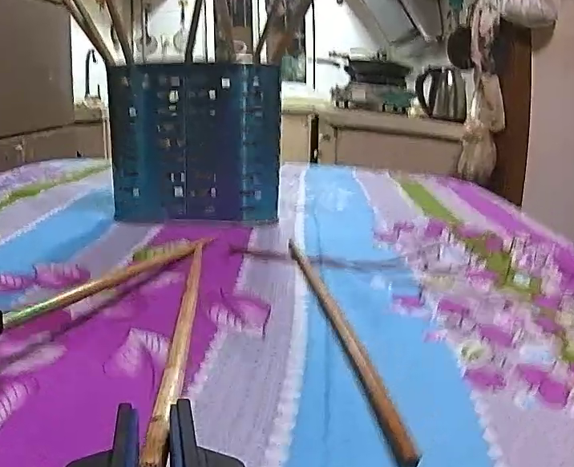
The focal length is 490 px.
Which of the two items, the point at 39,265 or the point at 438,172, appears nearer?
the point at 39,265

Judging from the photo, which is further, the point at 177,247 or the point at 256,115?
the point at 256,115

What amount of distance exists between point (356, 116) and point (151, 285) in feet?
4.79

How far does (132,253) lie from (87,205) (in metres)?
0.17

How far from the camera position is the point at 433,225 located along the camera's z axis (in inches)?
17.46

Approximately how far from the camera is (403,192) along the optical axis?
2.079 ft

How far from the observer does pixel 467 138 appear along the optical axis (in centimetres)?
148.3

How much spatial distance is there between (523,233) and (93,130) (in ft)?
5.14

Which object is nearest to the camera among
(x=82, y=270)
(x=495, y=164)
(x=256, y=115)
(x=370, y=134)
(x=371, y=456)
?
(x=371, y=456)

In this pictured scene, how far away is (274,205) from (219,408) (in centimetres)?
28.2

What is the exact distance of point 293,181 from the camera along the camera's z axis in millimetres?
651

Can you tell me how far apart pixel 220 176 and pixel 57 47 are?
1.01m

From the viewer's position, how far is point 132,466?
0.298ft

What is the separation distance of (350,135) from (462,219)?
3.847ft

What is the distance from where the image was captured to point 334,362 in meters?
0.21

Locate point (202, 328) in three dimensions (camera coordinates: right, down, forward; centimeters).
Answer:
(-4.0, 4.6, 23.4)

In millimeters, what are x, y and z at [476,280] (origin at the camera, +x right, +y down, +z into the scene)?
(133, 28, 324)

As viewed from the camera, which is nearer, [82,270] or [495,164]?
[82,270]

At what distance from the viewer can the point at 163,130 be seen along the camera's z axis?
39.8cm

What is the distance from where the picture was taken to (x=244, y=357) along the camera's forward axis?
0.685ft

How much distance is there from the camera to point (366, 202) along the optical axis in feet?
1.79

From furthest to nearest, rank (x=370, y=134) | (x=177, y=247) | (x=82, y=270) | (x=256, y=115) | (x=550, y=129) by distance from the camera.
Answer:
(x=370, y=134) > (x=550, y=129) > (x=256, y=115) > (x=177, y=247) > (x=82, y=270)

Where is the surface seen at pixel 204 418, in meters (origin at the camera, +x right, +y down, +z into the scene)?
(-0.027, 0.065, 0.164)
